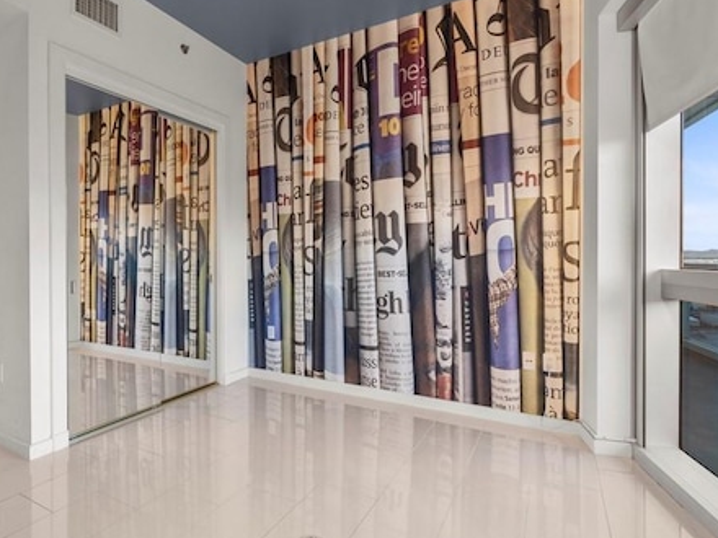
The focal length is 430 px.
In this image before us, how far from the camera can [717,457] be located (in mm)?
2165

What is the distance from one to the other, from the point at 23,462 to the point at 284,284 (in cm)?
197

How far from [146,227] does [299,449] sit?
2355 millimetres

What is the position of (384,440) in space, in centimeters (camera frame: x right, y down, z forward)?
(12, 96, 246)

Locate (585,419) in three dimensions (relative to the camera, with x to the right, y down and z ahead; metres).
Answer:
(1.22, 0.83, 2.55)

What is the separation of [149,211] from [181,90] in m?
1.15

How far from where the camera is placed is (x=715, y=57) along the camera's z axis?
1727 millimetres

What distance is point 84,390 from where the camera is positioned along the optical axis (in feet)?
9.64

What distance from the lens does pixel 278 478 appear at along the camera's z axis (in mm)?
1986

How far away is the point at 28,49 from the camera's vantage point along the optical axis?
195 centimetres

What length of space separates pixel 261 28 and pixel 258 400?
2.66 m

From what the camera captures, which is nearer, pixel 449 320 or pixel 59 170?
pixel 59 170

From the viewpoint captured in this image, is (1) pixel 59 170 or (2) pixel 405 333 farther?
(2) pixel 405 333

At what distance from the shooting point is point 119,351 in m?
3.64

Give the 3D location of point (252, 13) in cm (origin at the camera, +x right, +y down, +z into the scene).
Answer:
(-73, -171, 276)

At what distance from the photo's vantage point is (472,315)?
2.83 m

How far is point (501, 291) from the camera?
2.70m

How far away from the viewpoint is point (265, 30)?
2.96m

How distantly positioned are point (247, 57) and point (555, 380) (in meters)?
3.21

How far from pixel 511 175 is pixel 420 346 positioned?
1.23m

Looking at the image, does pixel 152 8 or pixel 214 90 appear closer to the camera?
pixel 152 8

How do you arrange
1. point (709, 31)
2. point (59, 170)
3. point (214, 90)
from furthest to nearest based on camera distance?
point (214, 90), point (59, 170), point (709, 31)

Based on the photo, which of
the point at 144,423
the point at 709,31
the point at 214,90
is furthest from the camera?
the point at 214,90
